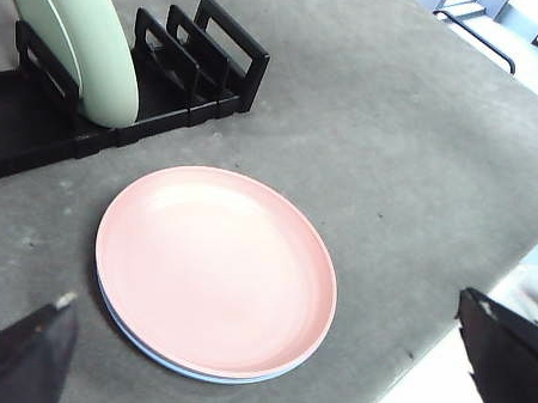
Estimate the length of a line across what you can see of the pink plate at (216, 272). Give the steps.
Physical size ~ 19.9 cm
Opposite edges: (104, 216), (328, 328)
Apparent size = sqrt((328 - 104)**2 + (328 - 216)**2) = 250 px
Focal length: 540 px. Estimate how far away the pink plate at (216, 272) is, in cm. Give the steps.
Depth = focal length * physical size / apparent size = 540 * 19.9 / 250 = 43.0 cm
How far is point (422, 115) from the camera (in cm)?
77.1
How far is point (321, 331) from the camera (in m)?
0.43
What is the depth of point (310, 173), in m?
0.60
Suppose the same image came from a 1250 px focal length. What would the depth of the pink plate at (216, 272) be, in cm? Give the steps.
Depth = focal length * physical size / apparent size = 1250 * 19.9 / 250 = 99.5 cm
